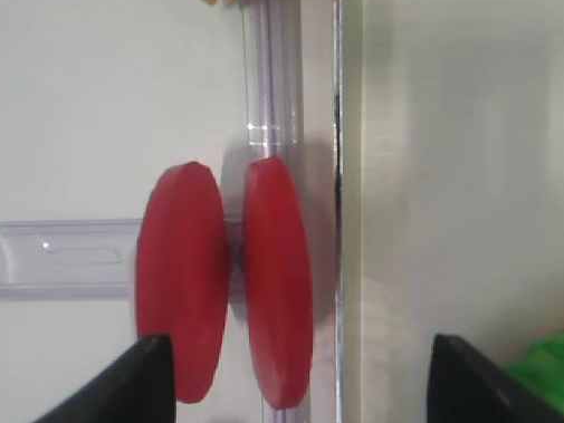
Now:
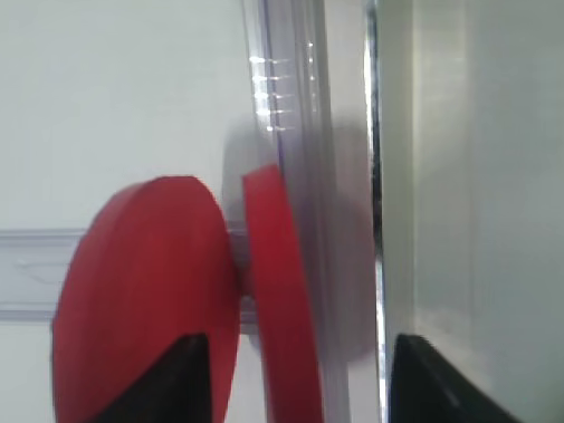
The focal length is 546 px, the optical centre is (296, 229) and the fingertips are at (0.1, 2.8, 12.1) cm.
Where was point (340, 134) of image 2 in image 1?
[309, 150]
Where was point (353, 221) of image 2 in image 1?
[318, 215]
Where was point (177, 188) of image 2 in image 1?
[200, 174]
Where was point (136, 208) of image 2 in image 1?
[181, 187]
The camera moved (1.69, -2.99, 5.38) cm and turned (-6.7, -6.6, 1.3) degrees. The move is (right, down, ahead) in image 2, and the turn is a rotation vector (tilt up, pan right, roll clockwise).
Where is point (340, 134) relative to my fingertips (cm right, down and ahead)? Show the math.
Same point in image 1: (309, 150)
Lens distortion: small
Corrected for the turn = (309, 150) rotated by (6.7, 6.6, -1.3) degrees = (371, 81)
Parallax in y = 81 − 134 = -53 px
Pixels from centre = 81 − 229 = -148 px
Depth = (focal length × move down − pixels from centre × move ahead) / parallax = (546 × (-2.99) − (-148) × 5.38) / (-53) = (-1632.54 − (-796.24)) / (-53) = -836.3 / (-53) = 15.8 cm
Right of the camera = (x − centre x) × depth / focal length = (340 − 296) × 15.8 / 546 = 1.3 cm
Down from the camera = (y − centre y) × depth / focal length = (134 − 229) × 15.8 / 546 = -2.7 cm
Offset = (right, down, depth) − fingertips = (1.3, -2.7, 15.8) − (0.1, 2.8, 12.1) = (1.2, -5.5, 3.7) cm
Between the fingers? no
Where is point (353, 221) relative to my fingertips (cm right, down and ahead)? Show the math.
Same point in image 1: (318, 215)
Lens distortion: small
Corrected for the turn = (318, 215) rotated by (6.7, 6.6, -1.3) degrees = (381, 149)
Parallax in y = 149 − 221 = -72 px
Pixels from centre = 149 − 229 = -80 px
Depth = (focal length × move down − pixels from centre × move ahead) / parallax = (546 × (-2.99) − (-80) × 5.38) / (-72) = (-1632.54 − (-430.4)) / (-72) = -1202.14 / (-72) = 16.7 cm
Right of the camera = (x − centre x) × depth / focal length = (353 − 296) × 16.7 / 546 = 1.7 cm
Down from the camera = (y − centre y) × depth / focal length = (221 − 229) × 16.7 / 546 = -0.2 cm
Offset = (right, down, depth) − fingertips = (1.7, -0.2, 16.7) − (0.1, 2.8, 12.1) = (1.6, -3.0, 4.6) cm
Between the fingers? no
